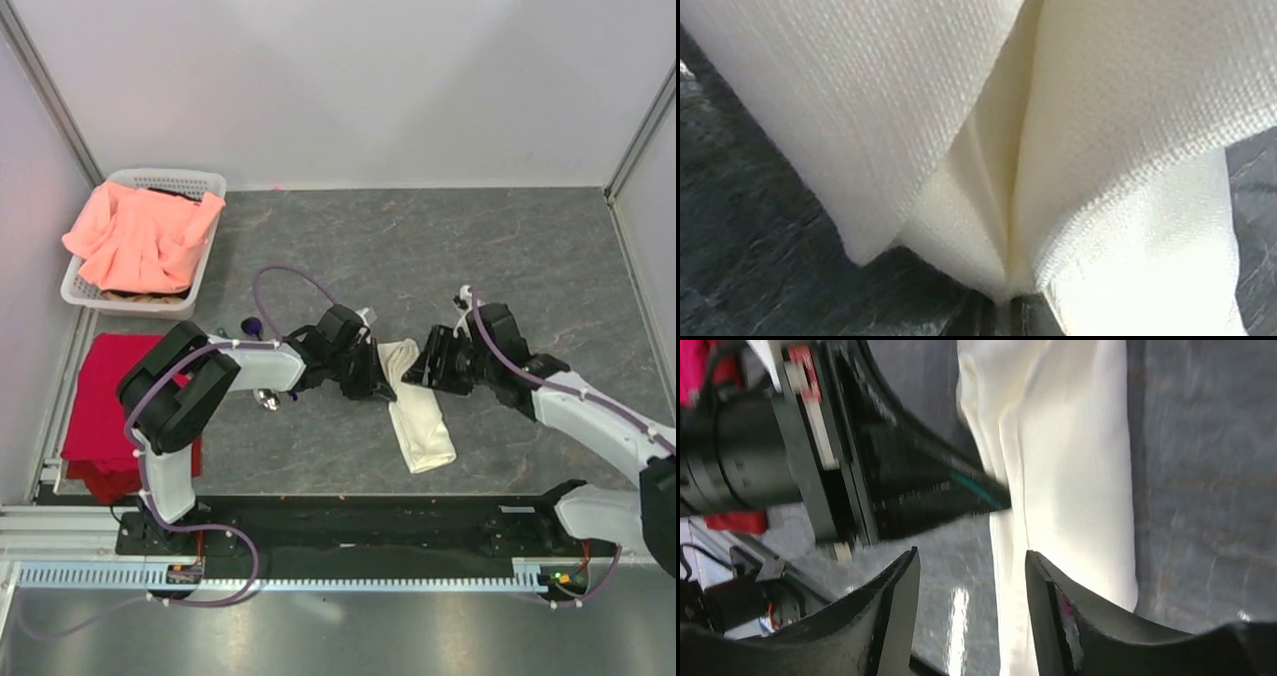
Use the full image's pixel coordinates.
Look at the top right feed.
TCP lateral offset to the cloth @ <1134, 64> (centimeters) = 2 right
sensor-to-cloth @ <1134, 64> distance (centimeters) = 10
